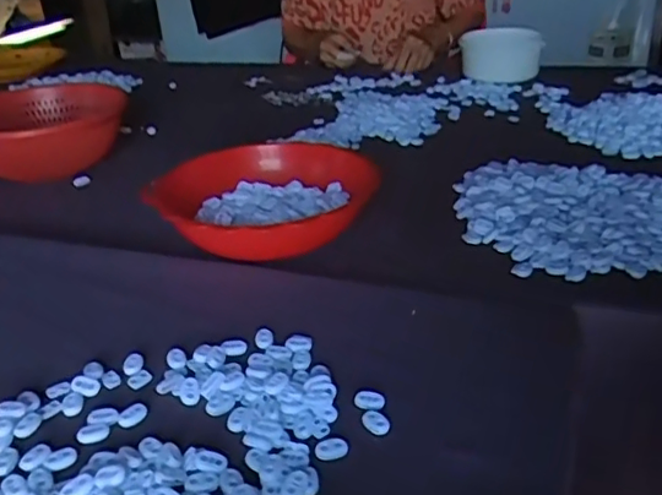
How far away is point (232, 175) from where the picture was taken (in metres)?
0.85

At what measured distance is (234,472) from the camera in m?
0.46

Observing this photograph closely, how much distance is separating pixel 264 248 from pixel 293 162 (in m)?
0.18

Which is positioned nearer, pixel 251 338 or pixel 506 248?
pixel 251 338

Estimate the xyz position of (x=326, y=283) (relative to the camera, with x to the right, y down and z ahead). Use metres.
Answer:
(-0.004, 0.035, 0.667)

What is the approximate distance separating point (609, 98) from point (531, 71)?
30.0cm

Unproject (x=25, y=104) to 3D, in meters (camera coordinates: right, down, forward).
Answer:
(-0.488, -0.228, 1.089)

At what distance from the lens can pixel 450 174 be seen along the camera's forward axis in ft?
3.43

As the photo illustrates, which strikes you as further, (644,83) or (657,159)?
(644,83)

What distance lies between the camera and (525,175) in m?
0.84

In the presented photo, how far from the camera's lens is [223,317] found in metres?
0.63

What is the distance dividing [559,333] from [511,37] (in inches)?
32.12

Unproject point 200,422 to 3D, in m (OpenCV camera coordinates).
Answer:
(-0.097, 0.130, 0.509)

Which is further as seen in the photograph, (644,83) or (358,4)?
(358,4)

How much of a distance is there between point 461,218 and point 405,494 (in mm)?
424

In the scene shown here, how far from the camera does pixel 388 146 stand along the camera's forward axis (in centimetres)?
106.9

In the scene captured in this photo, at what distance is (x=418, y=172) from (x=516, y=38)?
409 millimetres

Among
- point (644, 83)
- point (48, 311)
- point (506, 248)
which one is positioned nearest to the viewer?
point (48, 311)

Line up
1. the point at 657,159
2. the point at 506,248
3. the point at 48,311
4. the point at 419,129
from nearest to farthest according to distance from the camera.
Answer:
the point at 48,311
the point at 506,248
the point at 657,159
the point at 419,129

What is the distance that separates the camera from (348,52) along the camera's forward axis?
1.43 m

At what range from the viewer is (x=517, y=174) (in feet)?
2.76

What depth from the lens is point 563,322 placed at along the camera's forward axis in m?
0.62

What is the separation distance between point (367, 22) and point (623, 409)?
3.591 ft
